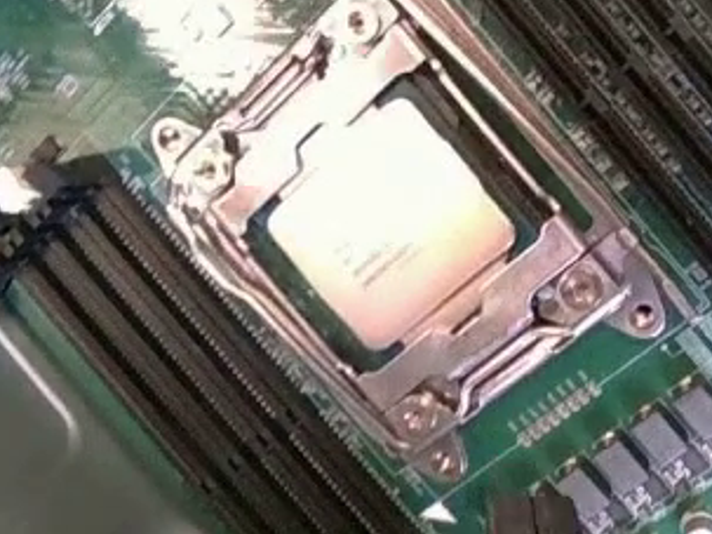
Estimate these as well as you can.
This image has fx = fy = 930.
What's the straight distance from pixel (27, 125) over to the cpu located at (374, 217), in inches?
Around 3.5 in, point to point.
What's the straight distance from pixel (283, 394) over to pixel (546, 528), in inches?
Around 3.5 in, point to point.
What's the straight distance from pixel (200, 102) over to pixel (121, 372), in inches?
Around 2.6 in, point to point.
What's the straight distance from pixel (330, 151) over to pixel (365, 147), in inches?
Around 0.3 in, point to point.
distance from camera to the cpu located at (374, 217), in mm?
About 191 mm from the camera.
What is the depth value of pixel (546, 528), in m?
Roughly 0.135 m.
